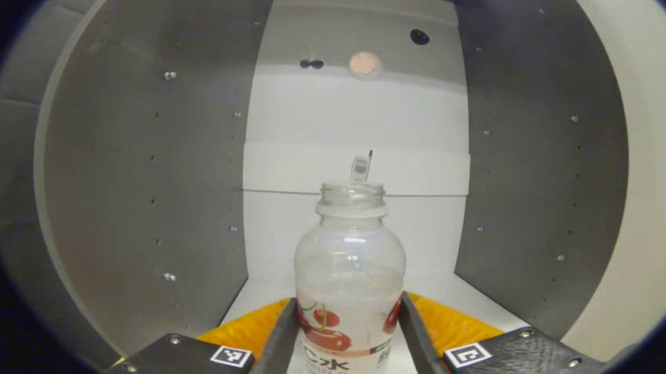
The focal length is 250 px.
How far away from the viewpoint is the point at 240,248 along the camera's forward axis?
324 mm

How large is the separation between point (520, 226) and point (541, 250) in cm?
4.9

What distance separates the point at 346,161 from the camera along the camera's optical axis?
34.5cm

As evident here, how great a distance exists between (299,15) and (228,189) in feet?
1.103

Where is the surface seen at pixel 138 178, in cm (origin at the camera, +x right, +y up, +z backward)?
(-11.3, 0.2, -11.2)

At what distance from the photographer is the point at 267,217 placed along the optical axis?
0.348 meters

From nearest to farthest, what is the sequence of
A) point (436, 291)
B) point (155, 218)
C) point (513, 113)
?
point (155, 218) < point (513, 113) < point (436, 291)

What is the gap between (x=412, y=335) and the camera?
0.100 m

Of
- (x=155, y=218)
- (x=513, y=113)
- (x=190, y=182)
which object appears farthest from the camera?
(x=513, y=113)

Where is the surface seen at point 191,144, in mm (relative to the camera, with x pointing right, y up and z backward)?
(-115, 36, -175)

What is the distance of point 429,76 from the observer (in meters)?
0.340

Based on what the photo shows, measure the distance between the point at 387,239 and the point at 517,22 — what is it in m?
0.343

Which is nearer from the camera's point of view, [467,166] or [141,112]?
[141,112]

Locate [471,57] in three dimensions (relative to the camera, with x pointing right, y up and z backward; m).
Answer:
(0.228, 0.238, -0.308)

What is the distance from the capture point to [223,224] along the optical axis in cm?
26.1

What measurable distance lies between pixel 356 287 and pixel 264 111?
1.003ft

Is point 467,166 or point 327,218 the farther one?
point 467,166

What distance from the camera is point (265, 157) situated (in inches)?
13.26

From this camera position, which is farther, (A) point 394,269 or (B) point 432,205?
(B) point 432,205

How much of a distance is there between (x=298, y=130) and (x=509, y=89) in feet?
0.983

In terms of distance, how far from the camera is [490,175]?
0.973 ft

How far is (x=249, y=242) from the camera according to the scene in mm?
350

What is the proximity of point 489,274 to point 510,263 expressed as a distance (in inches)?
1.87
